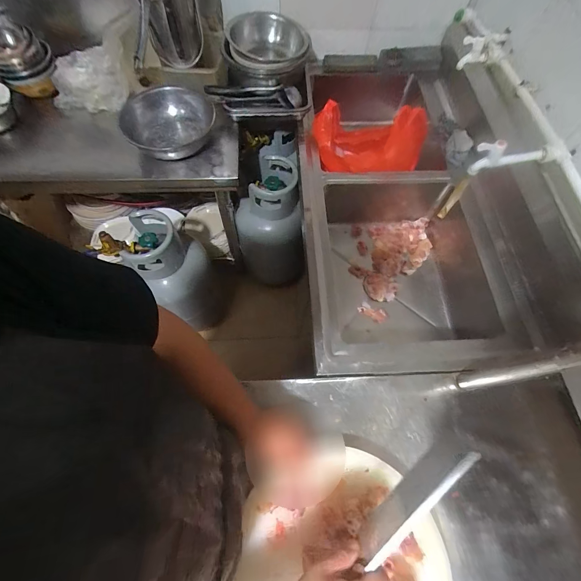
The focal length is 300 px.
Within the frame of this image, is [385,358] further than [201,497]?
Yes

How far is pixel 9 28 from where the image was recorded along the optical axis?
3.235 feet

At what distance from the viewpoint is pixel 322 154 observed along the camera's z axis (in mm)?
1075

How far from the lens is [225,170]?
0.998 m

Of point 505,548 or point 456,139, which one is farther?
point 456,139

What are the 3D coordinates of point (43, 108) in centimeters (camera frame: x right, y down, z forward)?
(-95.4, -70.1, 113.9)

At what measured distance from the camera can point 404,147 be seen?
1000 mm

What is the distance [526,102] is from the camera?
0.807 m

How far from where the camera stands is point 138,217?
102.8 centimetres

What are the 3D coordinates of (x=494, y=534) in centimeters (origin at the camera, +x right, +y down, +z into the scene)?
(39.6, 47.2, 59.7)

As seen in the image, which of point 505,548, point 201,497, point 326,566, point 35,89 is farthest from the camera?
point 35,89

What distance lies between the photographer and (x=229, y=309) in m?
1.737

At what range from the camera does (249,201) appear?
121.5 cm

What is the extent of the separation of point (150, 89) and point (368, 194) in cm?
85.0

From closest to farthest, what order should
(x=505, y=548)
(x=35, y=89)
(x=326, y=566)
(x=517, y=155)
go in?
(x=326, y=566) → (x=505, y=548) → (x=517, y=155) → (x=35, y=89)

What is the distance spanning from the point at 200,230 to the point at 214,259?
0.158m

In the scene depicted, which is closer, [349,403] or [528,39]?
[349,403]

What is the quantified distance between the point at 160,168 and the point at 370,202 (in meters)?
0.749

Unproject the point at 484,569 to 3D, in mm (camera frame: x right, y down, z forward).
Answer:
(363, 522, 576)

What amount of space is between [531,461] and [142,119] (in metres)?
1.452

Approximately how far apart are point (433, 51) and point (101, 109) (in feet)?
4.325

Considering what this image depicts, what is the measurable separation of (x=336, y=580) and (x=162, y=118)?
1.274 m

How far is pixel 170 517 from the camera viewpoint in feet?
0.838
